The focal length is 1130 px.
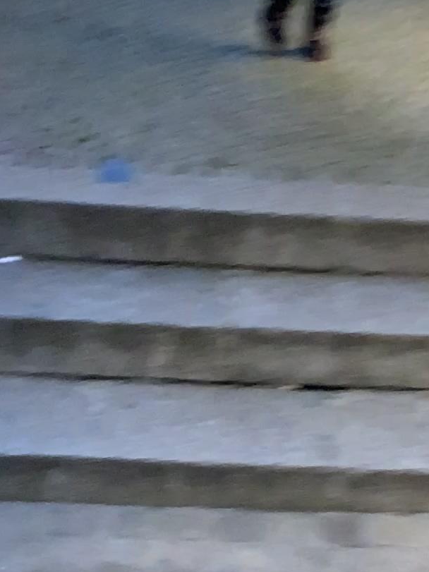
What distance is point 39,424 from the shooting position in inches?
84.9

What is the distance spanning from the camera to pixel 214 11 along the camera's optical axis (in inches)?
173

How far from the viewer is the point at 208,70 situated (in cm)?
362

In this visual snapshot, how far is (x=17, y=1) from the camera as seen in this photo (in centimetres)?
429

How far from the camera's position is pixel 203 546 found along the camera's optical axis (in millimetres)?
2022

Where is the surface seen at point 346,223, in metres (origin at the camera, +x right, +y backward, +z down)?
(0.30, -2.58, -0.14)

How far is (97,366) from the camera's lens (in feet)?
7.61

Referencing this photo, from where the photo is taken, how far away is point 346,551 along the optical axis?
6.63 feet

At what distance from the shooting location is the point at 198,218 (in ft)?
8.40

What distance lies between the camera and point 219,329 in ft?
7.71
